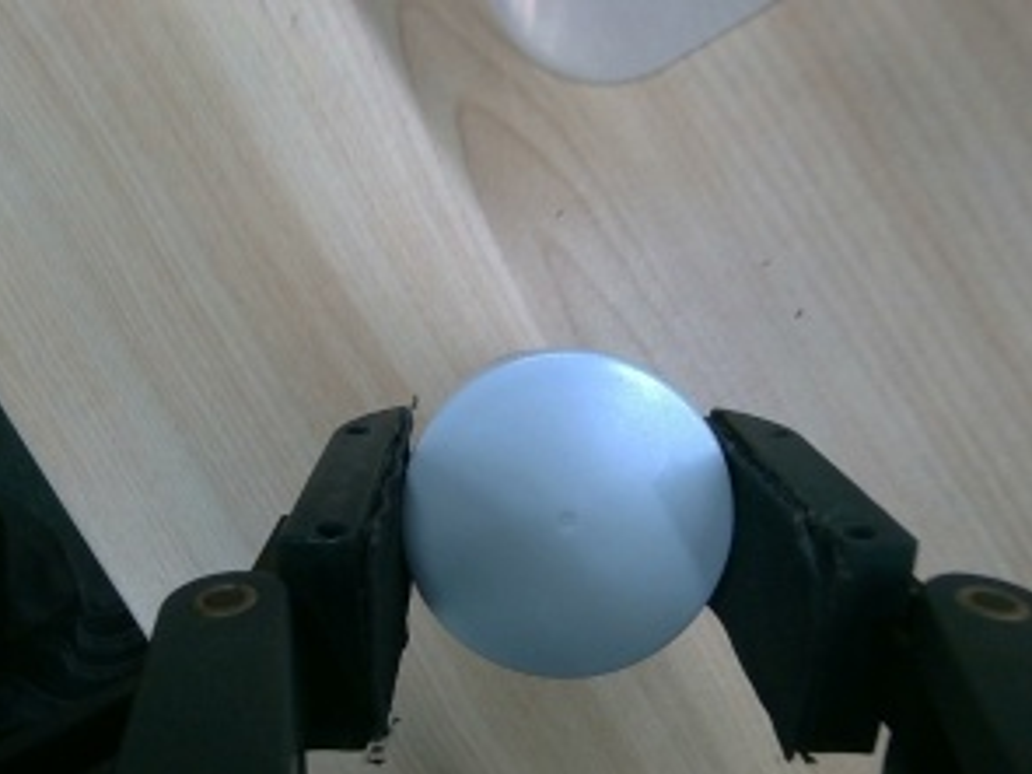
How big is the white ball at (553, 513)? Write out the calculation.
Physical size: about 3.8 cm
Opposite edges: (407, 513), (732, 513)
Size in the image = 732 - 407 = 325 px
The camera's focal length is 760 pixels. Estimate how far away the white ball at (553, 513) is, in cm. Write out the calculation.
Distance = focal length * physical size / size in the image = 760 * 3.8 / 325 = 8.9 cm
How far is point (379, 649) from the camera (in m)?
0.076
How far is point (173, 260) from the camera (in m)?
0.182
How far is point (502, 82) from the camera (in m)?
0.179
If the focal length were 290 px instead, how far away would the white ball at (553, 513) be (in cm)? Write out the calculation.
Distance = focal length * physical size / size in the image = 290 * 3.8 / 325 = 3.4 cm
